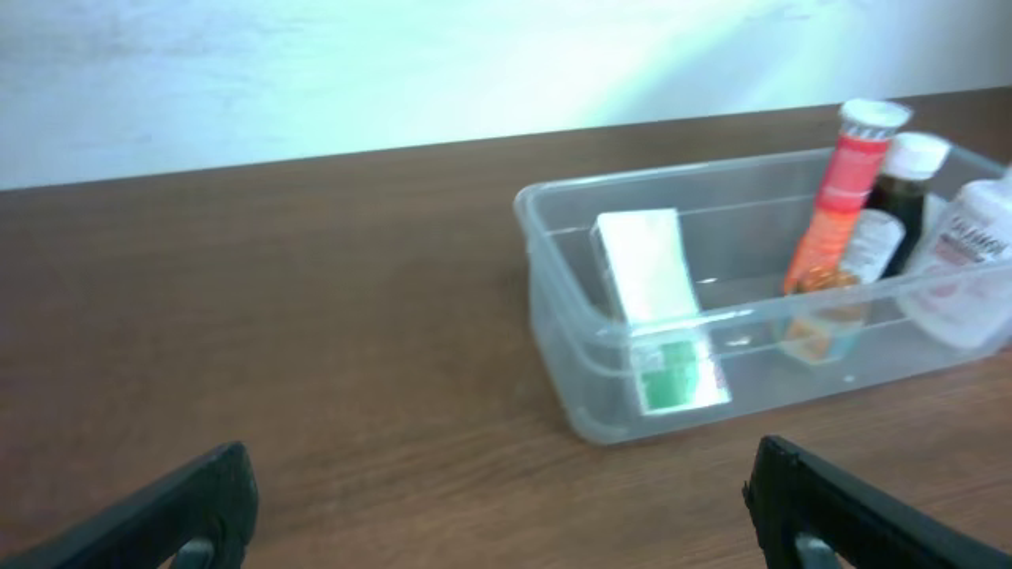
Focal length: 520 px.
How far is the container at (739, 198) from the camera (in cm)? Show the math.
True size ≈ 15.7 cm
Edge pixels: (753, 158), (785, 403)
Size in the image = sqrt((785 - 753)^2 + (403 - 158)^2) = 247 px
Distance = focal length * true size / size in the image = 520 * 15.7 / 247 = 33.1 cm
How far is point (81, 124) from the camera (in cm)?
49.9
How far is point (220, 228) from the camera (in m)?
0.460
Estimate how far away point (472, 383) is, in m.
0.321
